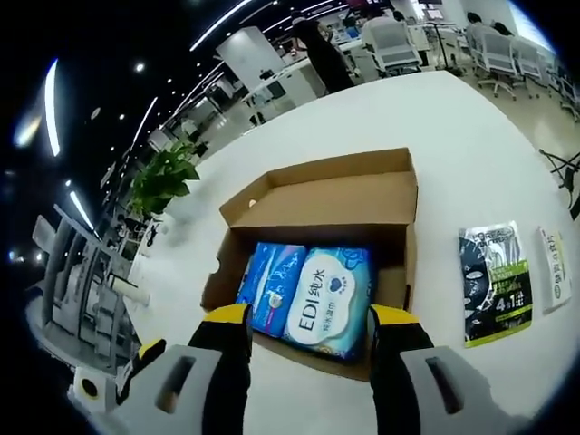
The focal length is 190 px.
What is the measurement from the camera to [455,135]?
0.29 meters

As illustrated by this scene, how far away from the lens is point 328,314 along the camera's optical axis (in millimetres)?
189

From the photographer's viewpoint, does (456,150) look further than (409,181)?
Yes

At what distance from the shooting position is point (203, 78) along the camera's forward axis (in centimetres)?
372.8

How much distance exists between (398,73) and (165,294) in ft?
8.90

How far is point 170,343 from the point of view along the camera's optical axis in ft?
1.20

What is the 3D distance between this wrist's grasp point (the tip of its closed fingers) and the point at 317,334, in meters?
0.09

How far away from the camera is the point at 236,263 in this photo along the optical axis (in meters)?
0.33

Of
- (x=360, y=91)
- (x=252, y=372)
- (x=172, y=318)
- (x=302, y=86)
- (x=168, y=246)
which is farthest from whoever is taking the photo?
(x=302, y=86)

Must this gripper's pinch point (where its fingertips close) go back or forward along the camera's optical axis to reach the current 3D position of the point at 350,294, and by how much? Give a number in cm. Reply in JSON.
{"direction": "forward", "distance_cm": 6.3}

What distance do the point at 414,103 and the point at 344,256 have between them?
501mm

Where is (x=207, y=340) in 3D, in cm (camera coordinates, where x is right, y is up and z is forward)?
(-4.3, -5.2, 6.3)

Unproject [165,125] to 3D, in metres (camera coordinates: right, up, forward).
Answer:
(-4.339, 2.987, 4.151)

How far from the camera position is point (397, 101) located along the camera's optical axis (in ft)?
1.46

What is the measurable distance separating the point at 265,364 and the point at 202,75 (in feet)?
20.71

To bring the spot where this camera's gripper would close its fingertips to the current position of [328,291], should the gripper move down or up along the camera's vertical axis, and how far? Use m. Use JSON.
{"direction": "down", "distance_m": 0.023}

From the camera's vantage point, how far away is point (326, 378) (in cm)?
19.0

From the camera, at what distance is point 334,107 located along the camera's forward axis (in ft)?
1.98

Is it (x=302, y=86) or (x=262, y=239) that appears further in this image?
(x=302, y=86)

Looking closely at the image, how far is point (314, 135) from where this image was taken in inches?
21.36

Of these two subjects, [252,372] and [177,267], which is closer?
[252,372]

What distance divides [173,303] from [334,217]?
57.1 centimetres

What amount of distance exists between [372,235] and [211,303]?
0.899 ft

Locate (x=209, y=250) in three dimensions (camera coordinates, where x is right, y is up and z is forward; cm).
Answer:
(-27.1, -8.2, 48.9)

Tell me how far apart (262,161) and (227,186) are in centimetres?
16.9

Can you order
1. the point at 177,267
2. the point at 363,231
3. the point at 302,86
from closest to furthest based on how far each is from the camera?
the point at 363,231 < the point at 177,267 < the point at 302,86

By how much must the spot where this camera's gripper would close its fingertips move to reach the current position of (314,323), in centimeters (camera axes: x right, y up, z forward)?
(-0.1, -5.8, 6.2)
